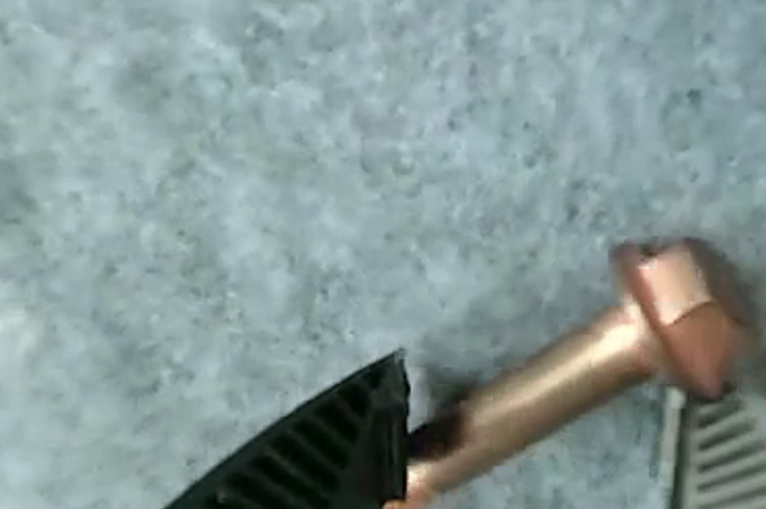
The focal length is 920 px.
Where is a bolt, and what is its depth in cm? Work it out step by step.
Position in the image: (563, 376)
Opposite edges: (419, 425), (741, 291)
Span in the image = √((741 - 419)² + (425 - 291)²) = 349 px
Physical span ≈ 4.5 cm
Depth = focal length · physical span / span in the image = 920 · 4.5 / 349 = 11.9 cm
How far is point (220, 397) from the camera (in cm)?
12.9
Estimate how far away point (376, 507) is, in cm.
11.5
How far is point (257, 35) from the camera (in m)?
0.108
